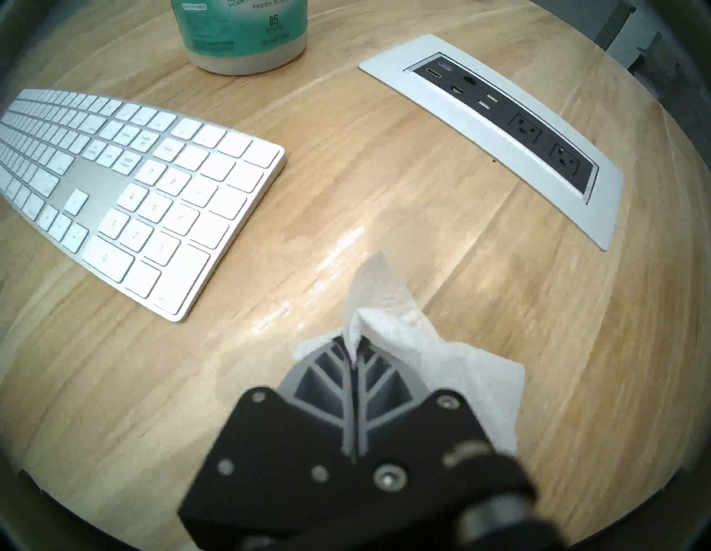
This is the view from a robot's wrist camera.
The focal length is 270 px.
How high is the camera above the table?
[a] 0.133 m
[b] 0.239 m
[a]
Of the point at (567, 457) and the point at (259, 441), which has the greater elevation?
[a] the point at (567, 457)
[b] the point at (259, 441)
[b]
